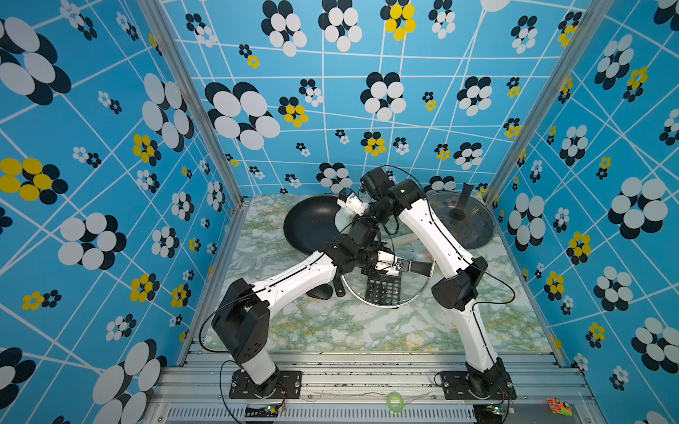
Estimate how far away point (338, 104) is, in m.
0.932
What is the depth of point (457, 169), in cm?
113.6
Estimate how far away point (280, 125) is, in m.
0.992
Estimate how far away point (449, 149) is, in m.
1.076
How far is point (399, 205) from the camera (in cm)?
58.2
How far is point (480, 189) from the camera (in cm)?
123.0
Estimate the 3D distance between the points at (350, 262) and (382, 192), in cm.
19.1
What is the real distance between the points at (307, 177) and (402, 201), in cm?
69.0
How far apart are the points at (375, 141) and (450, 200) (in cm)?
45.0
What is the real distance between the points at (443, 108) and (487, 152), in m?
0.292
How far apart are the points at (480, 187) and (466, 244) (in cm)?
28.5
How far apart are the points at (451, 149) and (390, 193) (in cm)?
62.9
